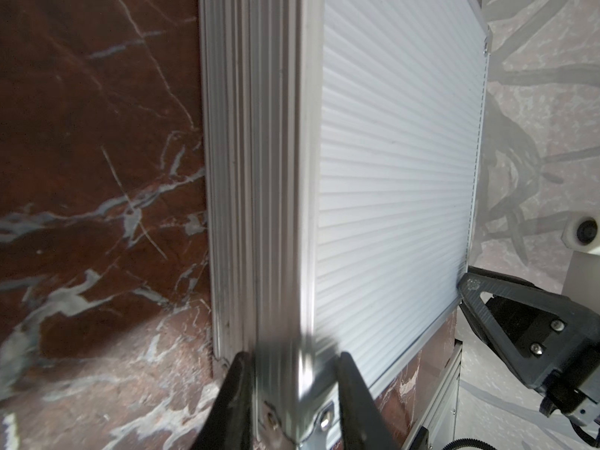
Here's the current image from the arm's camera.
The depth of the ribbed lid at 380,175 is 101 millimetres.
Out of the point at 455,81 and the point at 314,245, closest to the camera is the point at 314,245.
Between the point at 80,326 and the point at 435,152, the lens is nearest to the point at 80,326.
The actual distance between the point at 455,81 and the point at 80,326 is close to 222 millimetres.
